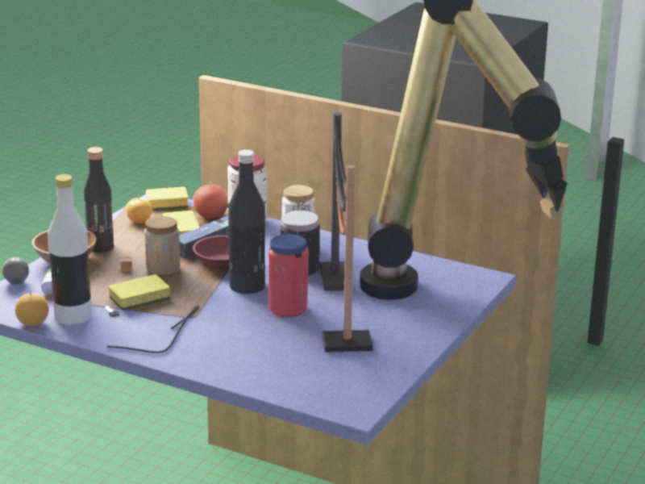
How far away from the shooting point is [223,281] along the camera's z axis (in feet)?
10.09

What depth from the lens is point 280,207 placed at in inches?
143.61

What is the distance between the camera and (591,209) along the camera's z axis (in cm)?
559.9

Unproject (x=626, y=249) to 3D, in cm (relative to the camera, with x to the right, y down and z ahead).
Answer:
(110.4, 2.8, 527.0)

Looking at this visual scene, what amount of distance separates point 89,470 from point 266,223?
1027 mm

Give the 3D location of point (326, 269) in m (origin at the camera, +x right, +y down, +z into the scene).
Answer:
(0.009, 0.059, 3.096)

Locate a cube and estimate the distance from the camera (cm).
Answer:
(126, 264), 310.1 cm

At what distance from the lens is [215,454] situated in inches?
158.45

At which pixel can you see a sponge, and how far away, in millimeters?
(168, 198), 3396 millimeters

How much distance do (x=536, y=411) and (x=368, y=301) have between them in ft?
2.37

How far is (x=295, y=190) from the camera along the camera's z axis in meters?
3.17

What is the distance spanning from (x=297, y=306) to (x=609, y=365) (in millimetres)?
1859

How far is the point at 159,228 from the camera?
3040mm

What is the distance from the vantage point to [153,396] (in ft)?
14.11

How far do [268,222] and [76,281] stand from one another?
626 mm

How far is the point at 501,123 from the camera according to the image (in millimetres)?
4072

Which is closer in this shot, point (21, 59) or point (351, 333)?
point (351, 333)

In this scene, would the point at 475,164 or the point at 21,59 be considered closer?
the point at 475,164
